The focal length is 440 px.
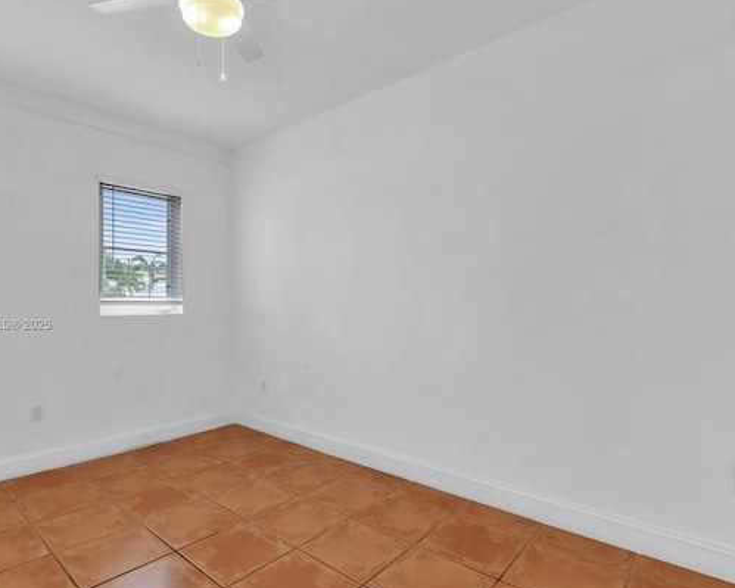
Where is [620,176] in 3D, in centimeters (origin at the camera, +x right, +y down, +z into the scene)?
(122, -56, 229)

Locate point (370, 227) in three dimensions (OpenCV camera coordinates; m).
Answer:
(0.01, -0.47, 3.25)

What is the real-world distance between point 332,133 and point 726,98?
2351 mm

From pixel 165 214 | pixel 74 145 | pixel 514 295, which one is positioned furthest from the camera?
pixel 165 214

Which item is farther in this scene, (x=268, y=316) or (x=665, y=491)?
(x=268, y=316)

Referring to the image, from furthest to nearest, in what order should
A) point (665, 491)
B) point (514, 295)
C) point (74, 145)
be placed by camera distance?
point (74, 145) → point (514, 295) → point (665, 491)

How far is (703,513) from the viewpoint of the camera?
6.64 ft

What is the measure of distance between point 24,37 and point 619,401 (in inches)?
148

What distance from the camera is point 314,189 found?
11.9ft

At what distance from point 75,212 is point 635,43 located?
365cm

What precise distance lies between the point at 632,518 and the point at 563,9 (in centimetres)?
260

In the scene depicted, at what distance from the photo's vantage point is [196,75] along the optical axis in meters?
2.92

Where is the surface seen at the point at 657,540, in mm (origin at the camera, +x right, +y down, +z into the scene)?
(1363, 1168, 2101)

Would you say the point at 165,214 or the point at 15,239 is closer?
the point at 15,239

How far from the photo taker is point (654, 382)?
2162mm

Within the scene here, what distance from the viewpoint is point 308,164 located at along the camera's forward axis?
145 inches

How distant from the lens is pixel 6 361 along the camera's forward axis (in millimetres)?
2836

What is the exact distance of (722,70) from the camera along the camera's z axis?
6.85 feet

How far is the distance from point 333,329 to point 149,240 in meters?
1.85

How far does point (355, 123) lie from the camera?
11.0 ft

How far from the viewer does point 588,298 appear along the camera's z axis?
235 cm

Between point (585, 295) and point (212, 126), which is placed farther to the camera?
point (212, 126)

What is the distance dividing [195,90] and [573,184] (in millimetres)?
2538
